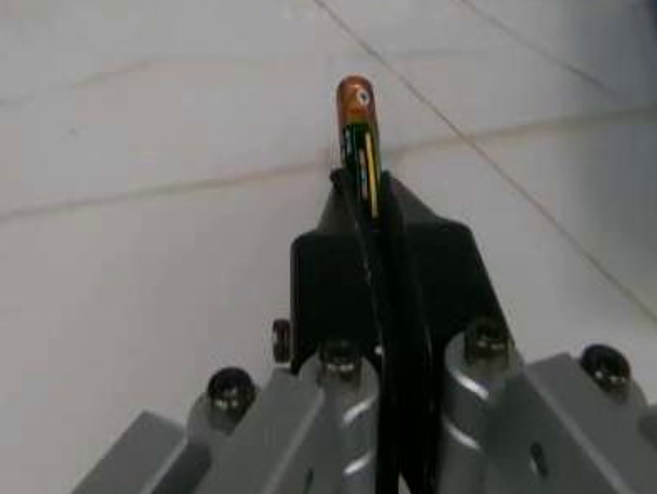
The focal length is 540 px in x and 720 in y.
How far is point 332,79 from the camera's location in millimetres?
181

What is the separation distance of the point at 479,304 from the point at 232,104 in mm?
106

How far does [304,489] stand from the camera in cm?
7.6

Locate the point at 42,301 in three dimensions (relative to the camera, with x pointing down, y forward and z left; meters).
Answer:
(0.011, 0.143, 0.078)

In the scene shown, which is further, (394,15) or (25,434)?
(394,15)

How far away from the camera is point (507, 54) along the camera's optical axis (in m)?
0.184

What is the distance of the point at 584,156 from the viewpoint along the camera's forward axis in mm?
160

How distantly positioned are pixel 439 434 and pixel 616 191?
91mm

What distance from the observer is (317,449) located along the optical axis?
8.0 centimetres

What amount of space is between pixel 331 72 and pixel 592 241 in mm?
90

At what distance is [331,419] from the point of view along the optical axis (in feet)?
0.277

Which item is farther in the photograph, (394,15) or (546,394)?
(394,15)

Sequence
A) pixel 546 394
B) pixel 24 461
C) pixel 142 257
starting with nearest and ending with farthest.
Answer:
1. pixel 546 394
2. pixel 24 461
3. pixel 142 257

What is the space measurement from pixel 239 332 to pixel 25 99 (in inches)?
4.36

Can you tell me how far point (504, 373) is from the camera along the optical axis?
9.0cm

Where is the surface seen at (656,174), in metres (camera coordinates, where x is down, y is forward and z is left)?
(-0.016, 0.155, -0.093)

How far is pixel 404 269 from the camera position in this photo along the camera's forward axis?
0.358 ft

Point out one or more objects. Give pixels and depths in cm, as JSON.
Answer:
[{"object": "small orange-tipped battery", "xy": [357, 132], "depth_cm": 13.8}]
